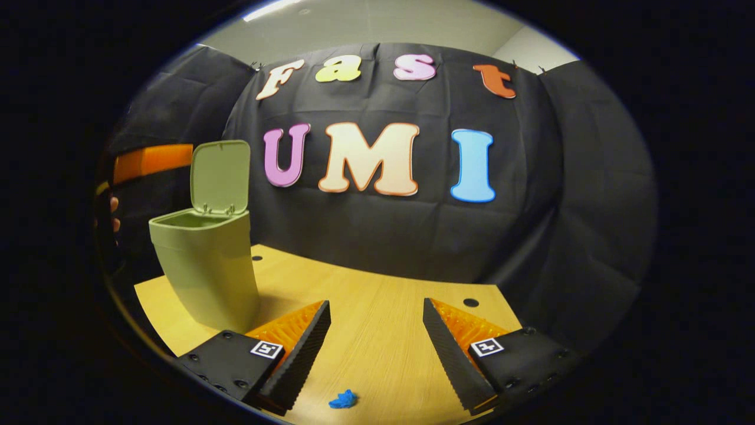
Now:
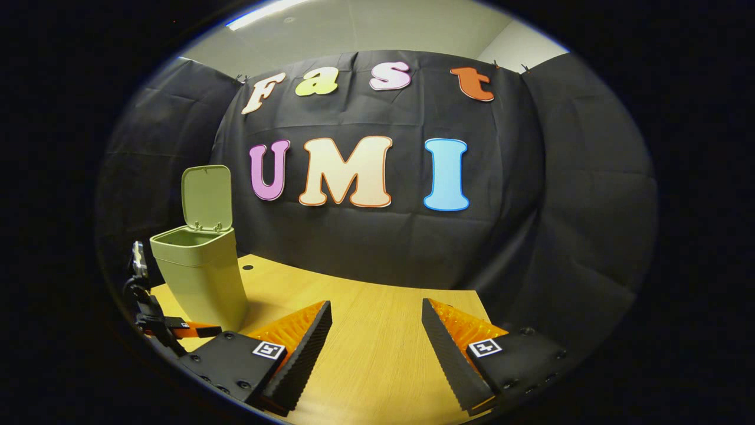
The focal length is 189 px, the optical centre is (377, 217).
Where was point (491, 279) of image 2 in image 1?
[511, 273]
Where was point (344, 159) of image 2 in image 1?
[369, 145]
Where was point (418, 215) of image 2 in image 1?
[444, 205]
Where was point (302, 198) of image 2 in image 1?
[322, 183]
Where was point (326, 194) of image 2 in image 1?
[349, 180]
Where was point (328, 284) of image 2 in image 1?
[345, 277]
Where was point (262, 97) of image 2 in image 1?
[278, 82]
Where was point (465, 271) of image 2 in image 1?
[487, 264]
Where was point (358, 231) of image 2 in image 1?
[381, 220]
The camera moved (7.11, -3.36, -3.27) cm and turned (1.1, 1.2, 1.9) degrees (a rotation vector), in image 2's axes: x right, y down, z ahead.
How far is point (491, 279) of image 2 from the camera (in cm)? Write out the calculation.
Same point in image 1: (511, 273)
Lens distortion: too large to triangulate
Depth ≈ 62.0 cm
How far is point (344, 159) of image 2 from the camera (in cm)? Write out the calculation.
Same point in image 1: (369, 145)
Lens distortion: too large to triangulate
Depth ≈ 66.7 cm
